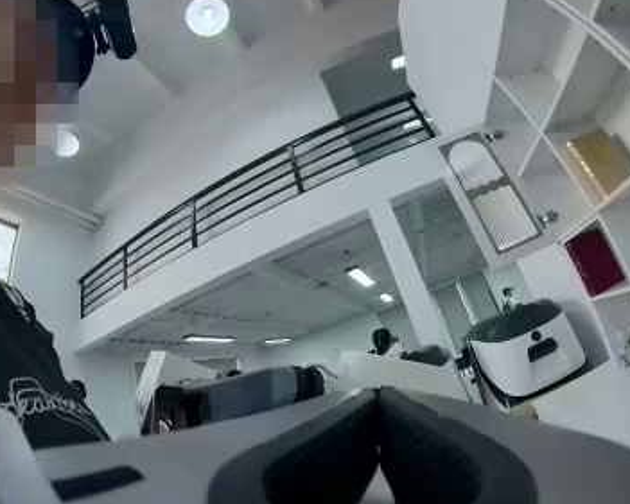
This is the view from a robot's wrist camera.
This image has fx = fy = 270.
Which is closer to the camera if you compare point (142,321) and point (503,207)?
Point (503,207).
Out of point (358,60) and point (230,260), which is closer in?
Point (230,260).
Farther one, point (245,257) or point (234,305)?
Point (234,305).
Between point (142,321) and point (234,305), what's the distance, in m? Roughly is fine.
1.4 meters.
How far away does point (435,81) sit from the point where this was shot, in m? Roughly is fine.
1.9 meters.
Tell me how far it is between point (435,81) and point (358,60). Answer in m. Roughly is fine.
2.1 meters.
